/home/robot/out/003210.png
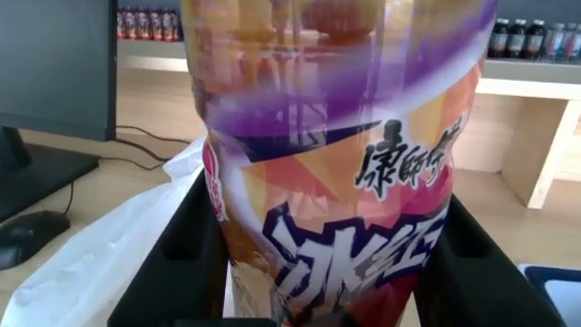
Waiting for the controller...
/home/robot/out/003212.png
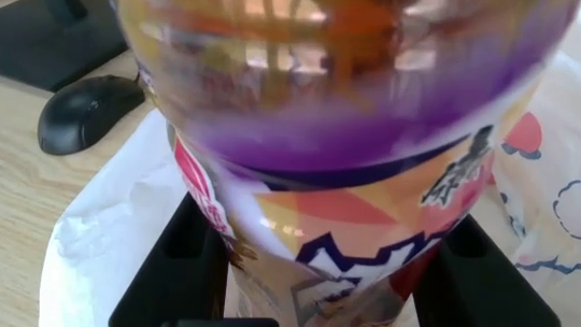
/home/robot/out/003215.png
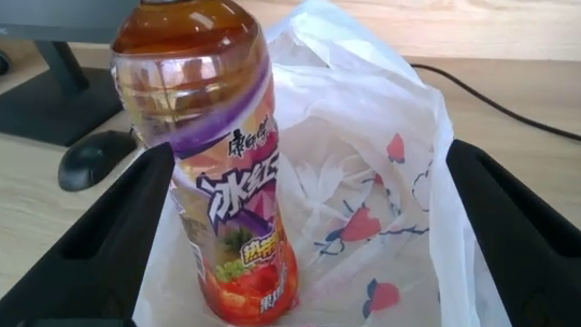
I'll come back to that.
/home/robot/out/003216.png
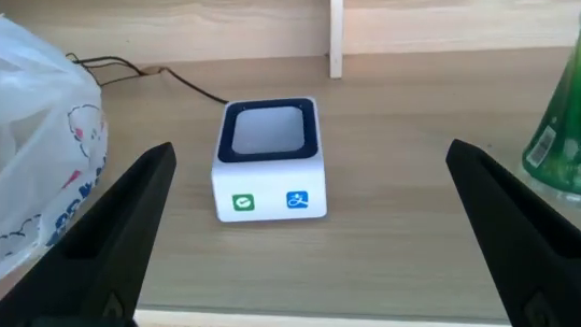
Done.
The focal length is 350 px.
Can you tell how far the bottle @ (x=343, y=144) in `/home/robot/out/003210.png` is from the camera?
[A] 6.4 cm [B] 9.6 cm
[A]
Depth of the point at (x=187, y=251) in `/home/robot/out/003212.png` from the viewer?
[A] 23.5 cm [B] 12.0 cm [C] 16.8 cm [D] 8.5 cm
[D]
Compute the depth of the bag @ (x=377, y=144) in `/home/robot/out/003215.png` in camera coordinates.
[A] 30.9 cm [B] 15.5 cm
[A]
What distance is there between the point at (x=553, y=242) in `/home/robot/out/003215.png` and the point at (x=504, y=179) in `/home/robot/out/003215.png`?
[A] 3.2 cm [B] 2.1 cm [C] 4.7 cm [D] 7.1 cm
[B]
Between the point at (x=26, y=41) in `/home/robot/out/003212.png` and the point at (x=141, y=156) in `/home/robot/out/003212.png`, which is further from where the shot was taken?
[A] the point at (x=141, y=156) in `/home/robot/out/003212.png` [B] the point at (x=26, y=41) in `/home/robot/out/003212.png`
[B]
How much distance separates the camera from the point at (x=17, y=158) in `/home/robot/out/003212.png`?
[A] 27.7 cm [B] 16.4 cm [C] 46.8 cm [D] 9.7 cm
[A]
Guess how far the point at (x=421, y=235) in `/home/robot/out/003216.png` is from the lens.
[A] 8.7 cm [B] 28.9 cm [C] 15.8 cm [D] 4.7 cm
[B]
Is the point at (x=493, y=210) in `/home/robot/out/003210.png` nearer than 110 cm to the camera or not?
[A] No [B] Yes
[B]
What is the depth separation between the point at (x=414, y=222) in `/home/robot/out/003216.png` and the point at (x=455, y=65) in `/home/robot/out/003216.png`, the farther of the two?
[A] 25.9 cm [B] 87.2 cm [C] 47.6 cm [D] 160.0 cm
[A]
